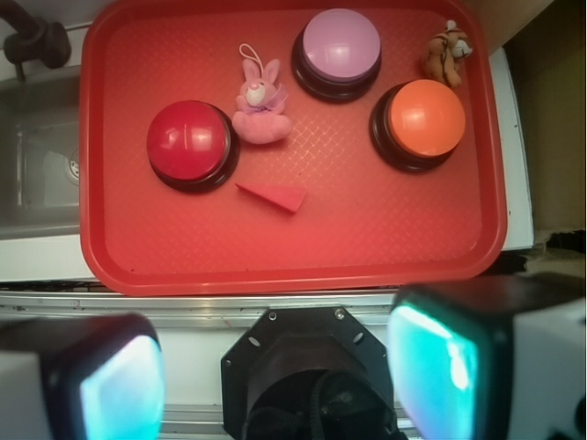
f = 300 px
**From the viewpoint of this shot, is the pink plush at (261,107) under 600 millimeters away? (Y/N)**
Y.

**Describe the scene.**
A red tray holds three domed push buttons, two small soft toys and a small red wedge-shaped piece. A sink with a dark tap is at the left edge. Parts of the gripper, with glowing blue-green areas, show along the bottom.

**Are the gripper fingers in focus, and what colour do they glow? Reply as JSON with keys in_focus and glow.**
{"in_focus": false, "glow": "blue-green"}

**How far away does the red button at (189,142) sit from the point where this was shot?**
268 millimeters.

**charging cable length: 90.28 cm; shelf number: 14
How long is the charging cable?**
The charging cable is 90.28 cm long.

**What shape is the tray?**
The tray is a rectangle with rounded corners.

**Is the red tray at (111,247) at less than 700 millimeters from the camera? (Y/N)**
Y.

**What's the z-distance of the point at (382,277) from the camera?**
287 millimeters.

